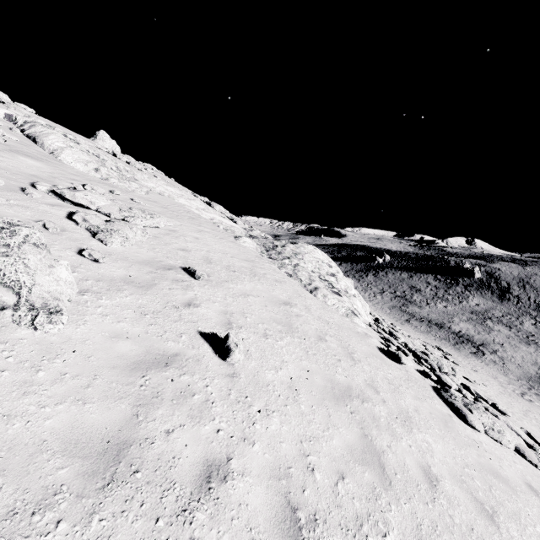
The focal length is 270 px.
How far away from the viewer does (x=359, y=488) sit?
4125mm

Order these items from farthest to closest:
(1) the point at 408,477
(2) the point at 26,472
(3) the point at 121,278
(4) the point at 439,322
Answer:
(4) the point at 439,322 > (3) the point at 121,278 > (1) the point at 408,477 > (2) the point at 26,472

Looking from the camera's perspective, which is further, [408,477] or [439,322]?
[439,322]

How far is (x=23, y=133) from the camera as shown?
1533 cm

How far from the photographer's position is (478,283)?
63531mm

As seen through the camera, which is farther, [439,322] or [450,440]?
[439,322]

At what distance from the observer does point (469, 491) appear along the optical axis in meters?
5.27

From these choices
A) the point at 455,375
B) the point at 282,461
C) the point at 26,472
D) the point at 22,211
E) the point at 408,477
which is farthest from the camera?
the point at 455,375

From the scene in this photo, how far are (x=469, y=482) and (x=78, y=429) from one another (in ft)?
23.8

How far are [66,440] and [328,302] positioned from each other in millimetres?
11682

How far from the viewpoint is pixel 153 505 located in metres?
2.83

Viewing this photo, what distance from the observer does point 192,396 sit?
4.36 metres

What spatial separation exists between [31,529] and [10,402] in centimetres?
146

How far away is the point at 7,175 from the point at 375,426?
13.6 m

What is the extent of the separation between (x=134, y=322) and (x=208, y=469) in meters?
3.13

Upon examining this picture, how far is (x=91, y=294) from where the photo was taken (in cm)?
561

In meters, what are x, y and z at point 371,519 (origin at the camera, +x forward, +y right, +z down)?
(3.74, 1.41, 3.46)

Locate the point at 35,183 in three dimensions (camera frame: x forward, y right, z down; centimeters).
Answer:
(956, -829, -306)

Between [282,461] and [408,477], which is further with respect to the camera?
[408,477]

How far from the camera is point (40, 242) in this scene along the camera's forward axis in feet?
17.9

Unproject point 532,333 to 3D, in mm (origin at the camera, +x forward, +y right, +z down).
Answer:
(44250, 43075, 10440)

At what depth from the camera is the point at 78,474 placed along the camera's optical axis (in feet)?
9.17

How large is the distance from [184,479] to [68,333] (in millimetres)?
2966
